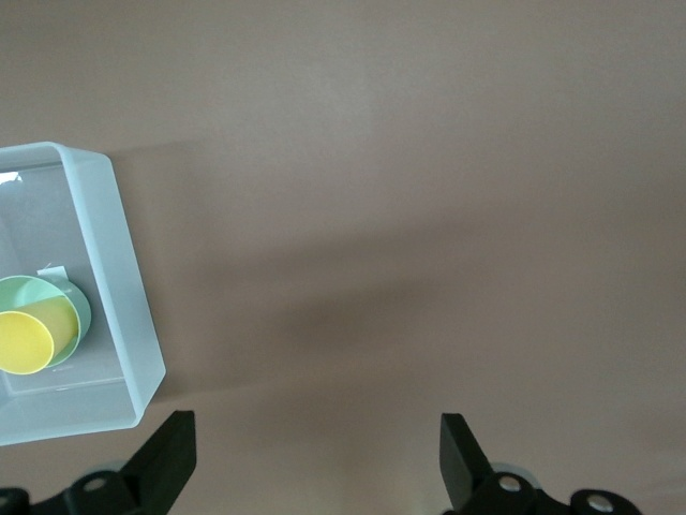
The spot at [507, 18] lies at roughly 18.7 in from the camera.
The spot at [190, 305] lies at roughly 21.9 in from the camera.
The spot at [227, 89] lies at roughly 19.1 in from the camera.
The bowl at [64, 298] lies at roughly 20.2 in from the camera.
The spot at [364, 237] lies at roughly 21.2 in from the camera.
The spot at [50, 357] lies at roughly 18.3 in from the camera.
